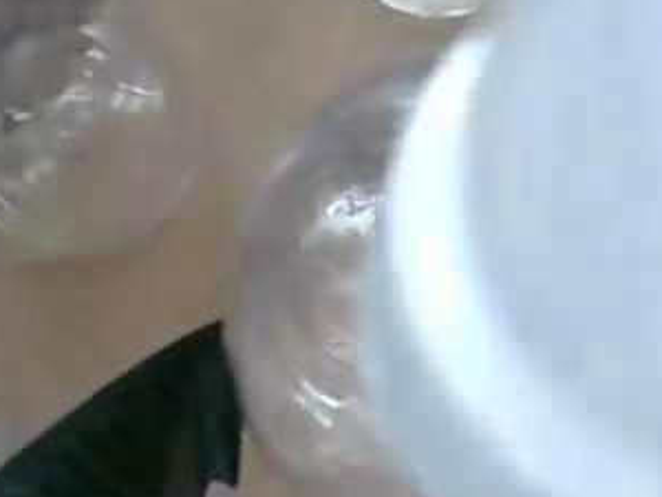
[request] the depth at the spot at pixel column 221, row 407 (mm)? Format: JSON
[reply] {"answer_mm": 115}
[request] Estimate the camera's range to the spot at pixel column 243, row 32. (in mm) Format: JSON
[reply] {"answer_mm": 156}
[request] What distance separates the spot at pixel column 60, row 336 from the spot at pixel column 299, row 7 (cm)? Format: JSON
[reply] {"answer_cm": 6.3}
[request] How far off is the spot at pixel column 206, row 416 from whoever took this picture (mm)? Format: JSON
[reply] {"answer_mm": 112}
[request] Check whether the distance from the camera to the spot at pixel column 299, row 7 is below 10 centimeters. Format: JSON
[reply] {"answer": false}
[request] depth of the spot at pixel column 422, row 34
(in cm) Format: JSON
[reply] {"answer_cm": 15.7}
